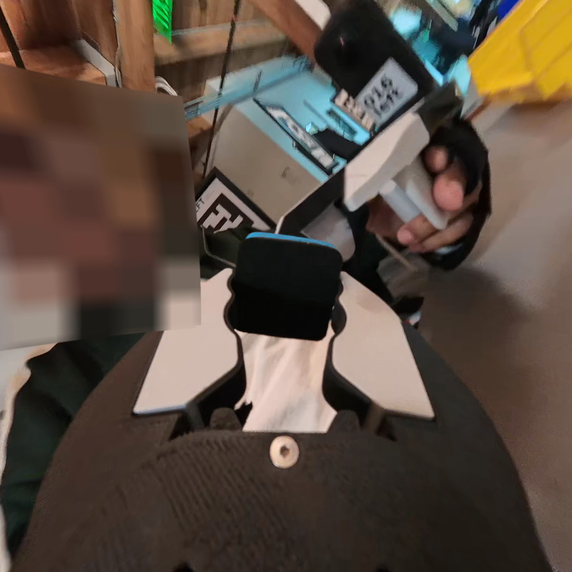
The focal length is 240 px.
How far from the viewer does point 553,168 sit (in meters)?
0.220

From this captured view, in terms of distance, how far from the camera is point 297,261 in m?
0.113

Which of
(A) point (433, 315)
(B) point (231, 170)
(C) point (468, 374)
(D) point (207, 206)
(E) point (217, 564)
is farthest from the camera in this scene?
(B) point (231, 170)

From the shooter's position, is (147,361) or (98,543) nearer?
(98,543)

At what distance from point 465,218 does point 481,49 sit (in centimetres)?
42.9

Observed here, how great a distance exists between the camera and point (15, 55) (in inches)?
58.94

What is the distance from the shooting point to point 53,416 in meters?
0.259

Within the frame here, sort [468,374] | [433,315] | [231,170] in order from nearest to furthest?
[468,374] → [433,315] → [231,170]

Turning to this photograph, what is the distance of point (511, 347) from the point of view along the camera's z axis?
0.480 feet

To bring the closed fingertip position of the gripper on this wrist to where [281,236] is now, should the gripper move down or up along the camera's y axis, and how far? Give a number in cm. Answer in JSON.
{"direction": "up", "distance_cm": 1.7}

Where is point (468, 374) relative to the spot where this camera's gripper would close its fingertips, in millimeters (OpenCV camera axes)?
(120, 65, 12)

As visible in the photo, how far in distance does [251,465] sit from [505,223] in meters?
0.290

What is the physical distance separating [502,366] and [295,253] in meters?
0.144

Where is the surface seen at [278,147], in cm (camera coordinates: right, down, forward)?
(-12.0, -226.3, 393.2)

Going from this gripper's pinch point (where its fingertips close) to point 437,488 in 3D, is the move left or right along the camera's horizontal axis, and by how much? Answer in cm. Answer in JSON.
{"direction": "right", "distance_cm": 2.9}

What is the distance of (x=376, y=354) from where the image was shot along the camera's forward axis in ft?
0.258

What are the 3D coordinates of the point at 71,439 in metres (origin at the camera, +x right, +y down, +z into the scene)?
(-0.049, 0.035, 0.055)

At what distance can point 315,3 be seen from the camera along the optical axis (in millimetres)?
1420

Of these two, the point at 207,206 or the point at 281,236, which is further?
the point at 207,206

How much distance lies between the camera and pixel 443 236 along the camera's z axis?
181 mm

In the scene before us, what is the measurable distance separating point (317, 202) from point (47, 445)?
1.157 ft

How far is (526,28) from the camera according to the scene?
0.233m

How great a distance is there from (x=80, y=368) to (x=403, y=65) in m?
0.439

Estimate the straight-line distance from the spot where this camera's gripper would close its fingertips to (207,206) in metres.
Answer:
0.795

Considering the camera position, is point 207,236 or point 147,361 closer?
point 147,361

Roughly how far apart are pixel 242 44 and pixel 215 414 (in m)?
4.860

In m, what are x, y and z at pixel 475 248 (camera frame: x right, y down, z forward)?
(0.186, -0.037, 0.236)
